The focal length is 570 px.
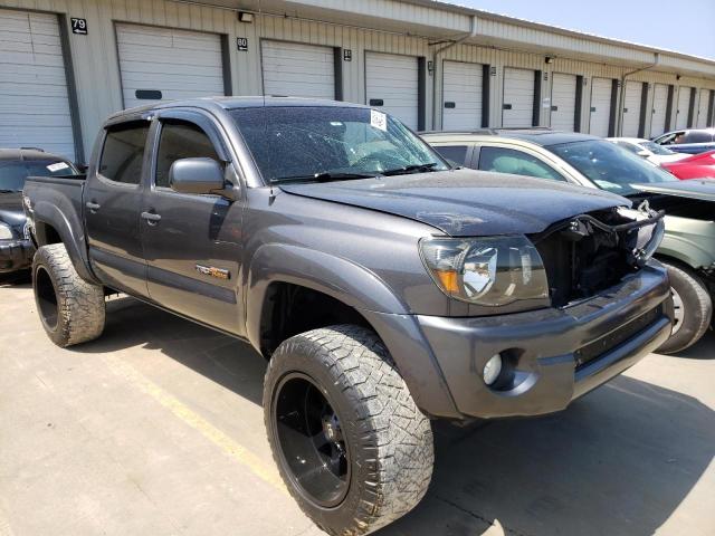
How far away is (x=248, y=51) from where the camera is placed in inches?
510

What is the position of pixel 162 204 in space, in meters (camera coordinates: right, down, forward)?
(-1.16, -0.37, 3.37)

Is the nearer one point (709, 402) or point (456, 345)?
point (456, 345)

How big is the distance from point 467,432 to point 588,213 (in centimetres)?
147

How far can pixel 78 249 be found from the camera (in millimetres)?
4312

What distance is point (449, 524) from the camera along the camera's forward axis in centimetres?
251

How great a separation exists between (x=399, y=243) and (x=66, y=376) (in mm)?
3143

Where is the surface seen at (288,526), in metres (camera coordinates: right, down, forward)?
(-0.31, 1.15, 2.53)

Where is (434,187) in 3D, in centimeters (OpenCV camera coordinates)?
(37, -40, 278)

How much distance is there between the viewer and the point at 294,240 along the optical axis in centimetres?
254

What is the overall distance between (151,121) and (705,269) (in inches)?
156

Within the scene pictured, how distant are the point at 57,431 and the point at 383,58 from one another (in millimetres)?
14662

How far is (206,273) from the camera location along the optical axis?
3092 millimetres

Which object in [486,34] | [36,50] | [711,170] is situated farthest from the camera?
[486,34]

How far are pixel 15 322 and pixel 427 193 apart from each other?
4710mm

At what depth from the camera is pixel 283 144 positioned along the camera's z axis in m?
3.10

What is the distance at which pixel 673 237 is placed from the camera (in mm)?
4156

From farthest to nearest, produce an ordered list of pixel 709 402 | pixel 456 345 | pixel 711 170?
pixel 711 170 → pixel 709 402 → pixel 456 345

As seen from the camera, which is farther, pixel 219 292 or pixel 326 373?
pixel 219 292

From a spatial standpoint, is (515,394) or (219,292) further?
(219,292)

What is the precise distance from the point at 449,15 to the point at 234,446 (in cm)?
1483

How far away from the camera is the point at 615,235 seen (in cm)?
265

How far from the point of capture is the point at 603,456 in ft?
9.94
